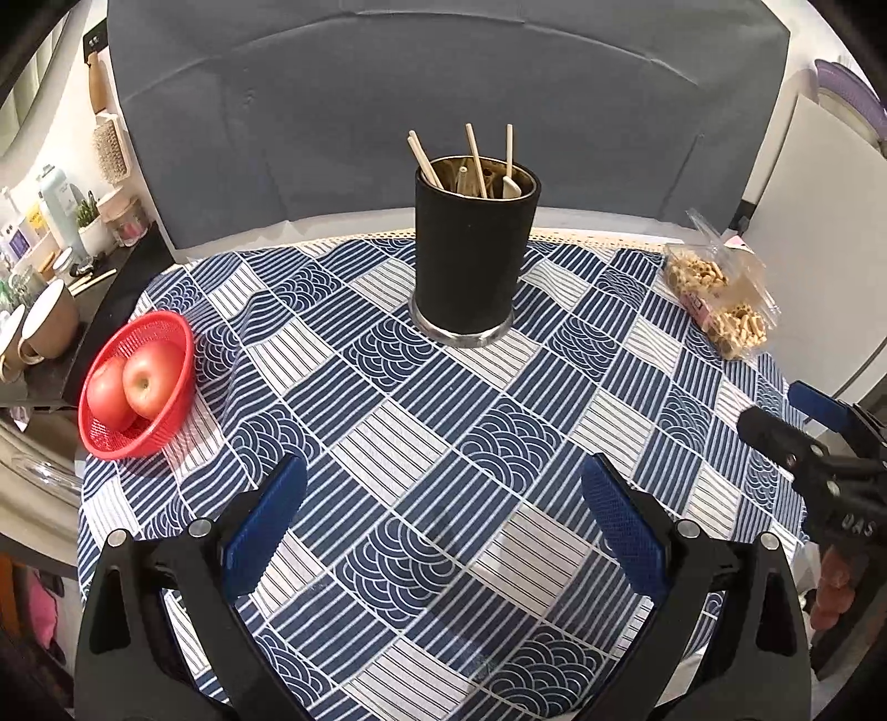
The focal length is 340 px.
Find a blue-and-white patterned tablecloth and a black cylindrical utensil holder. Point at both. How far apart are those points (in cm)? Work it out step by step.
Blue-and-white patterned tablecloth: at (444, 433), depth ≈ 31.8 cm
Black cylindrical utensil holder: at (472, 255), depth ≈ 26.0 cm
Gap across the image ≈ 15.3 cm
Depth gap = 31.8 − 26.0 = 5.8 cm
Distance = √(gap across the image² + depth gap²) = √(15.3² + 5.8²) = 16.4 cm
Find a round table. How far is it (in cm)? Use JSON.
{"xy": [555, 236], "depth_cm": 44.5}
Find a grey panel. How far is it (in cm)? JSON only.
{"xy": [444, 84], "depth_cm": 30.5}
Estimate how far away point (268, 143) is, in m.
0.335
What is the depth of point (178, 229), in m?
0.408
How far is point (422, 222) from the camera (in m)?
0.264
